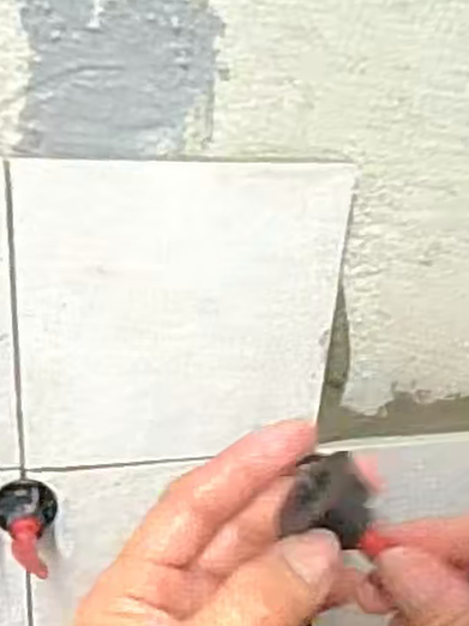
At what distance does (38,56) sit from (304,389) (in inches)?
7.54

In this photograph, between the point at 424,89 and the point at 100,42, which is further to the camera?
the point at 424,89

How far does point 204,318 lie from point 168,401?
44 mm

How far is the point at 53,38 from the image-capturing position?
374mm

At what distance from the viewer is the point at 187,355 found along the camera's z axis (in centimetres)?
42.3

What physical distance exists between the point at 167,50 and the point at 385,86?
0.099m

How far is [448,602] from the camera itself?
265mm

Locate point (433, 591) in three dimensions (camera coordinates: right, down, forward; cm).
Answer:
(6.2, 8.6, 26.7)

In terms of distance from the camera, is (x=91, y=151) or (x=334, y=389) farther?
(x=334, y=389)

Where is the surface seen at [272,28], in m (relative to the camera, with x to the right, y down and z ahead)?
(0.016, -0.115, 0.393)

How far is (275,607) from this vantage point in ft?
0.802

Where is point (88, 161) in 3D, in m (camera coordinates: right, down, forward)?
(-0.060, -0.061, 0.383)

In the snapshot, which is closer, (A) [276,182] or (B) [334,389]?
(A) [276,182]

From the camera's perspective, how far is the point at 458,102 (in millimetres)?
430

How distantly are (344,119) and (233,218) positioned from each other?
6.7 centimetres

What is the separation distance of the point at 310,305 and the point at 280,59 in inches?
4.26

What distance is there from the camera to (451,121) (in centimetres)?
43.3

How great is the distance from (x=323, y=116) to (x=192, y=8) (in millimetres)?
74

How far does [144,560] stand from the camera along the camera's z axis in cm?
28.2

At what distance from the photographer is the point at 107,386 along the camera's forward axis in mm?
419

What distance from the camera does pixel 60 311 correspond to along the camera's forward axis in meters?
0.400
